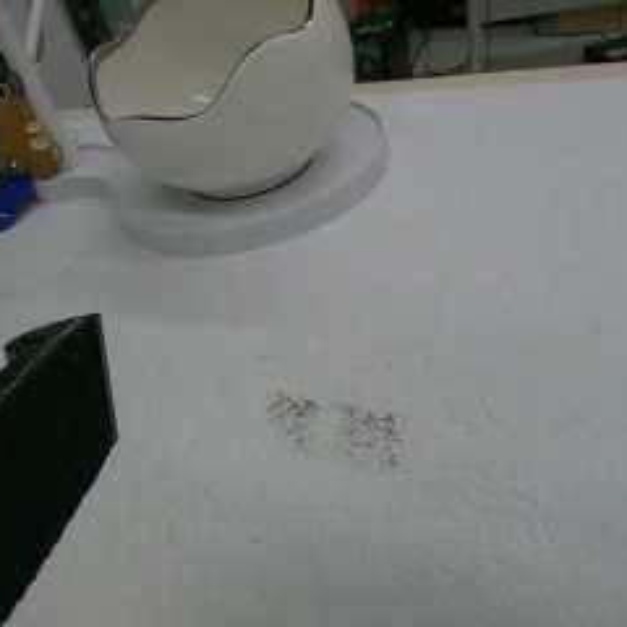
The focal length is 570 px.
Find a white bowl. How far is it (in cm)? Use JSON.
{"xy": [270, 53], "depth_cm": 23.9}
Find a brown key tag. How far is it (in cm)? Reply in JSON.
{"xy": [1, 118], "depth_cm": 35.5}
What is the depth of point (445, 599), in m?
0.14
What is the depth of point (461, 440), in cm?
17.8
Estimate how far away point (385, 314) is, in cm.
23.0
